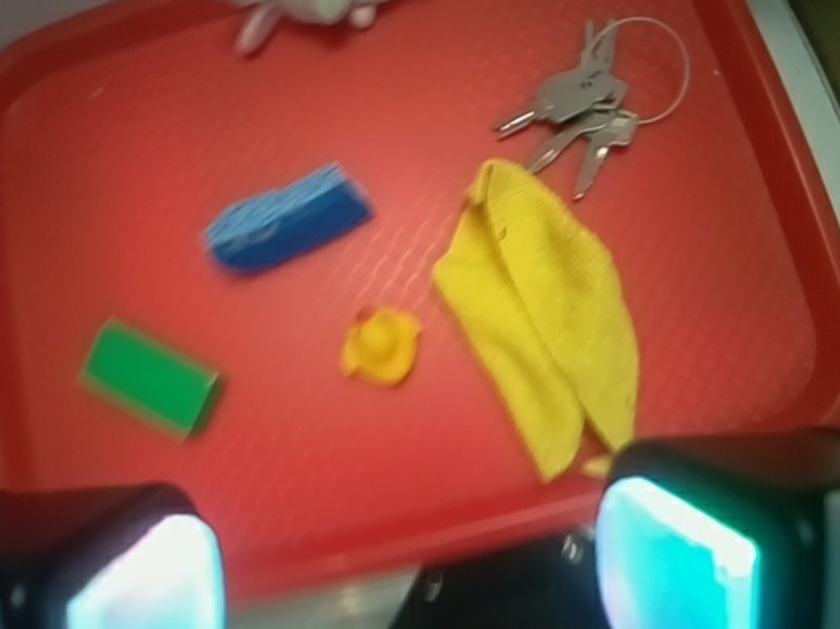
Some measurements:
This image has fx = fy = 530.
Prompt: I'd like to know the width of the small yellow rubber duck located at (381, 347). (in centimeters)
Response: 3.0 centimeters

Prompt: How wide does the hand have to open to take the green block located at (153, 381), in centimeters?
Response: 3.3 centimeters

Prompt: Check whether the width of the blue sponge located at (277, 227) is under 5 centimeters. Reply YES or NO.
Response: YES

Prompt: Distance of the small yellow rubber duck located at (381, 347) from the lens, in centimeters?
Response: 22.9 centimeters

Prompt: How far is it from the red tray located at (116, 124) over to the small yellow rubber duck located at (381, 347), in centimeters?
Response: 18.8 centimeters

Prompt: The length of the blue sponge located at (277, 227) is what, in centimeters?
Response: 7.0 centimeters

